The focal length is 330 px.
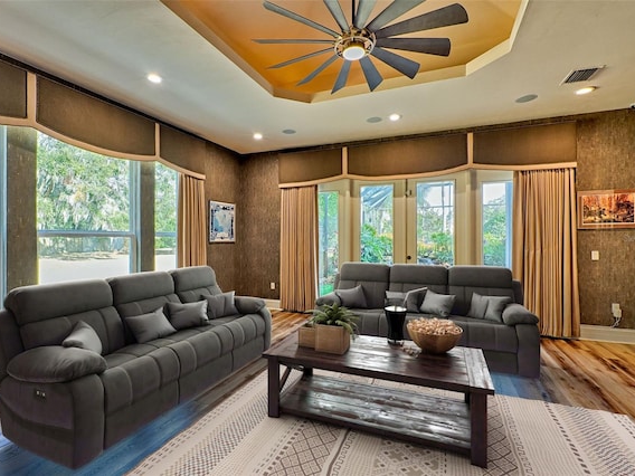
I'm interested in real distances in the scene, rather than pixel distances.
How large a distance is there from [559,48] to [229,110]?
3.26m

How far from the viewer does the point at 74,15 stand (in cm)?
221

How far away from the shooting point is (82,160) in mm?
3494

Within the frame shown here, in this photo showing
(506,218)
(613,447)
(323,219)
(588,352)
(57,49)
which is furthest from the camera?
(323,219)

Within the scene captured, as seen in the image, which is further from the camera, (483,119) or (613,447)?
(483,119)

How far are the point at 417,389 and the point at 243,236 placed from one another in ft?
13.9

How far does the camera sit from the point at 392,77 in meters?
3.55

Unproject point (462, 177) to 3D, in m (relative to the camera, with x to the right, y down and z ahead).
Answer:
(2.09, -0.88, 4.81)

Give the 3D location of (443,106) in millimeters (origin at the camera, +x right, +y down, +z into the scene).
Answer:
(1495, -1567, 3949)

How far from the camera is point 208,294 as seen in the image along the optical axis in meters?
3.56

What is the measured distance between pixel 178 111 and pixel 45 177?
1599mm

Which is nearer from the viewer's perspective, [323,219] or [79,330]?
[79,330]

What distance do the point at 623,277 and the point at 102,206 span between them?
636 cm

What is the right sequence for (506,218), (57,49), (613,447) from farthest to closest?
1. (506,218)
2. (57,49)
3. (613,447)

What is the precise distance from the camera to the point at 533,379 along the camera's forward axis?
9.89ft

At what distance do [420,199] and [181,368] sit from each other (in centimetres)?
405

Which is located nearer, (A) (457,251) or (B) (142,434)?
(B) (142,434)

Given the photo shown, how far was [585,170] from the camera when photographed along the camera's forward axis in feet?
14.1

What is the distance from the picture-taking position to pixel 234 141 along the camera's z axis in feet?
17.3

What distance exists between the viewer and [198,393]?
2.61 metres

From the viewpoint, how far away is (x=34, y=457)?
1844 millimetres

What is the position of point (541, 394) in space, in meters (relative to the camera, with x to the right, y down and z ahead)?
(1.82, 1.28, 2.73)

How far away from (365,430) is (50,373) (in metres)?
1.82
